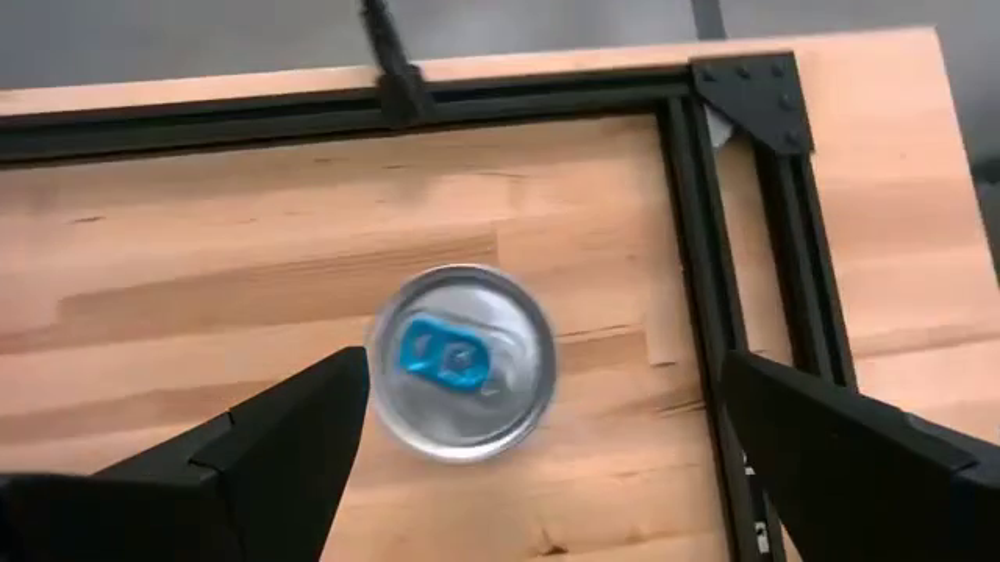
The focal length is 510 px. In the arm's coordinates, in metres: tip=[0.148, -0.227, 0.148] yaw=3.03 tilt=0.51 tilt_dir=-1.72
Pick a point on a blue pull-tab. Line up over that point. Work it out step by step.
Blue pull-tab: pixel (442, 352)
Where the gripper would land: (546, 365)
Error right in the picture ≈ -0.029 m
Error up in the picture ≈ 0.004 m
Picture right, in the arm's axes = (cos(yaw), sin(yaw)) = (cos(3.03), sin(3.03)) = (-0.994, 0.111)
Picture up, in the arm's axes = (-sin(yaw), cos(yaw)) = (-0.111, -0.994)
Move = error right * picture right + error up * picture up = -0.029 * (-0.994, 0.111) + 0.004 * (-0.111, -0.994) = (0.028, -0.007) m
Goal = tip + move = (0.148, -0.227) + (0.028, -0.007) = (0.176, -0.234) m
Length of the move = sqrt(0.028^2 + (-0.007)^2) = 0.029 m
Already lined up (within 0.02 m)? 0.029 >= 0.02, so no
